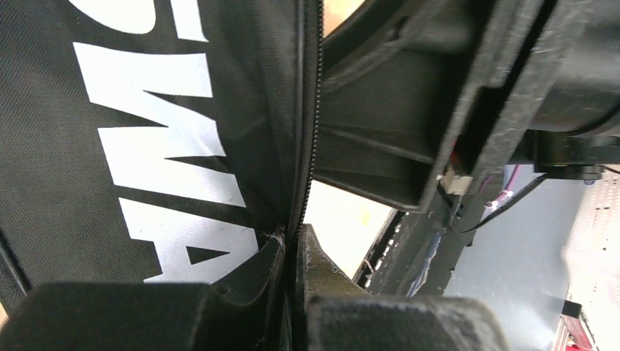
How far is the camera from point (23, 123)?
0.145m

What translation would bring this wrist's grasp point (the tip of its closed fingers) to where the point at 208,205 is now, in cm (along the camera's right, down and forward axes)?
(-5.6, -0.9, 4.0)

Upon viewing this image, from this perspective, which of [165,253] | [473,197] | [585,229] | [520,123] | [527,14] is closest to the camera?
[527,14]

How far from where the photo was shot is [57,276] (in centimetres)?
15.8

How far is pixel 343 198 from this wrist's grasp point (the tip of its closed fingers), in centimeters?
12.8

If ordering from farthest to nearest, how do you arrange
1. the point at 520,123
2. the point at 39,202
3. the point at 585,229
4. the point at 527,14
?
the point at 585,229
the point at 39,202
the point at 520,123
the point at 527,14

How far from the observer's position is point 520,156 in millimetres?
341

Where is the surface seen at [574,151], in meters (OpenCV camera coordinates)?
(0.241, -0.026, 0.288)

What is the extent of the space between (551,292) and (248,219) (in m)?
0.656

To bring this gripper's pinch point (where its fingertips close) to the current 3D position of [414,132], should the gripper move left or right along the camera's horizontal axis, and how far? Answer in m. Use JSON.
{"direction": "right", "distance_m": 0.045}

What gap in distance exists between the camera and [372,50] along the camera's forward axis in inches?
3.78

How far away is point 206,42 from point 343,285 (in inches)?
5.74

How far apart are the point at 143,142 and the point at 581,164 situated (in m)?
0.362

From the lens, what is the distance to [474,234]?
40.1cm

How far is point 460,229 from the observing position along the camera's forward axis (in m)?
0.379

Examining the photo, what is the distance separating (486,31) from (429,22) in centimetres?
1.5

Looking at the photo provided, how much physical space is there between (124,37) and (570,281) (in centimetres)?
82.3

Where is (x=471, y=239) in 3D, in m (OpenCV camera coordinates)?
(0.197, 0.077, 0.394)

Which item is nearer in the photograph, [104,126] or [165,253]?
[104,126]

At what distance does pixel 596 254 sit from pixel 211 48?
0.724 meters

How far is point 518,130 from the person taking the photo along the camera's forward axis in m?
0.104

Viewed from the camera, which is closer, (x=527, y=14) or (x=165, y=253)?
(x=527, y=14)

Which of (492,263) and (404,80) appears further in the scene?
(492,263)

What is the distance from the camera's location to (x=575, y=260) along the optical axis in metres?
0.590

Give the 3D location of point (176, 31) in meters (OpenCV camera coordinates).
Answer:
(-0.073, -0.078, 0.165)

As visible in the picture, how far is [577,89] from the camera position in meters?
0.103

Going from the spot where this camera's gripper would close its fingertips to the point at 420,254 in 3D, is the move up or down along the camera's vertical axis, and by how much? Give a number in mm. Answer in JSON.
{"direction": "down", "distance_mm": 55}
